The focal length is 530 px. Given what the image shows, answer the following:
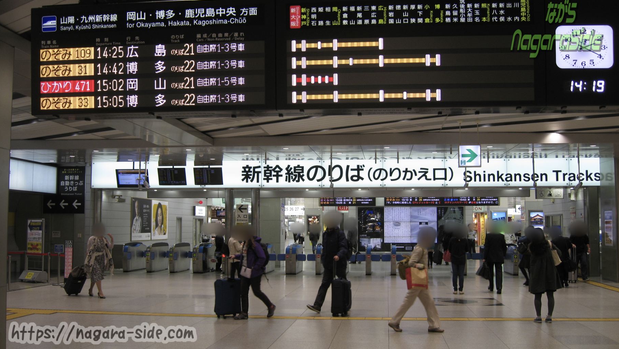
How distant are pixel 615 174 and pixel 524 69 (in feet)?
35.6

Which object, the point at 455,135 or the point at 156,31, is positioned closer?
the point at 156,31

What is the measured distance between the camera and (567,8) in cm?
488

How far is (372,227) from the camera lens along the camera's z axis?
19.3 meters

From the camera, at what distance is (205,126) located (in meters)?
10.5

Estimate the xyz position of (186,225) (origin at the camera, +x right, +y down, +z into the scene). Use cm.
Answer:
(-591, 245, 2564)

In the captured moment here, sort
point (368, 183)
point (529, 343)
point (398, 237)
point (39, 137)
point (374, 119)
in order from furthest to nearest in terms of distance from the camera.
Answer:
point (398, 237), point (368, 183), point (39, 137), point (374, 119), point (529, 343)

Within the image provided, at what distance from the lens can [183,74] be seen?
5097 mm

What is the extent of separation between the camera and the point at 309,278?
14.9 m

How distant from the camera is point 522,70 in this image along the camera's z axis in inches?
193

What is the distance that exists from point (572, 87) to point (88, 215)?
1560 centimetres

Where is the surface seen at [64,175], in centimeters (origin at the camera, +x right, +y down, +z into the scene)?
(-785, 4, 1710)

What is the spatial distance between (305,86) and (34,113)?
265 cm

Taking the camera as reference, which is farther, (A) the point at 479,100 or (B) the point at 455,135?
(B) the point at 455,135

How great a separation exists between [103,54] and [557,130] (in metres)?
9.36

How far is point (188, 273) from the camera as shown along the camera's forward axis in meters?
16.7

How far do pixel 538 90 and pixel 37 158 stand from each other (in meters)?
14.1

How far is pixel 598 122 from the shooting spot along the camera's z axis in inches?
396

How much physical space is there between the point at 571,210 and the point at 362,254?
681cm

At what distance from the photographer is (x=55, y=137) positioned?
41.4 feet

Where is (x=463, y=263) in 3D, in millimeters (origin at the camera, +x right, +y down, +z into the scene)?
(3274, 1889, 11291)

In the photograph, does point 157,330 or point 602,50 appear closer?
point 602,50

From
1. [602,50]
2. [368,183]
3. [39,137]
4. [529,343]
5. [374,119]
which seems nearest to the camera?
[602,50]
